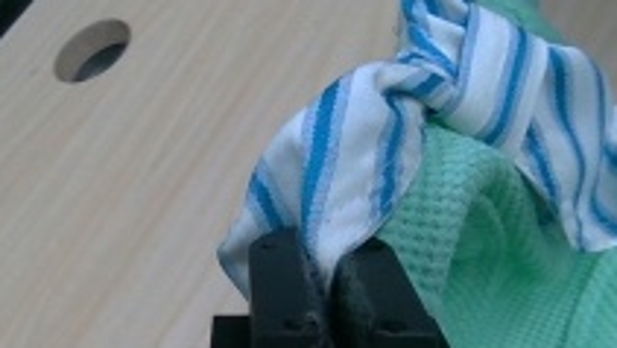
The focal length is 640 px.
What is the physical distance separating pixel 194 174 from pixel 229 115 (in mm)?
34

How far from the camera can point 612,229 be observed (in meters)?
0.147

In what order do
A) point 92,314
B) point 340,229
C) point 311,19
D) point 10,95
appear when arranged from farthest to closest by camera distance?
point 10,95, point 311,19, point 92,314, point 340,229

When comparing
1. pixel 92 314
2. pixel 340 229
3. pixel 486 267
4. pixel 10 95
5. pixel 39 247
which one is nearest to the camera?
pixel 340 229

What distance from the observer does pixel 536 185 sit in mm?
129

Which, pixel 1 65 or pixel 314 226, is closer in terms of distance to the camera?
pixel 314 226

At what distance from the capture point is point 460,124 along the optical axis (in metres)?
0.116

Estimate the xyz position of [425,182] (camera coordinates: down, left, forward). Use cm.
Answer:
(0.2, -1.9, 10.8)

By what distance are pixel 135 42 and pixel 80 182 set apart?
9.5cm

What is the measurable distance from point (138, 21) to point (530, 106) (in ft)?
0.952

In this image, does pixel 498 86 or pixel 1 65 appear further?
pixel 1 65

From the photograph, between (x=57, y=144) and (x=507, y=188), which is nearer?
(x=507, y=188)

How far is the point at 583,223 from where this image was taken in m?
0.142

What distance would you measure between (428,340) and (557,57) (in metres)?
0.068

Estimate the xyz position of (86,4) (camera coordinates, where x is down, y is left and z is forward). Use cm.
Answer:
(-10.4, 13.7, 39.3)

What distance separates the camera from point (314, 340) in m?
0.076

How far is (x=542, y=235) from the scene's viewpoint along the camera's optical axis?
0.150m

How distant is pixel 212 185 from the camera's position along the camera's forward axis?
10.69 inches

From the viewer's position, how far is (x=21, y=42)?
0.391m

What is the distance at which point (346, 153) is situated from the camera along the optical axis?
10.4 centimetres

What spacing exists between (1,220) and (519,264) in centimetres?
24.5

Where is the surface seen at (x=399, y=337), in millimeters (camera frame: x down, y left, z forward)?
(20, -11, 75)

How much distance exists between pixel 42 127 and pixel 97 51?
2.82 inches
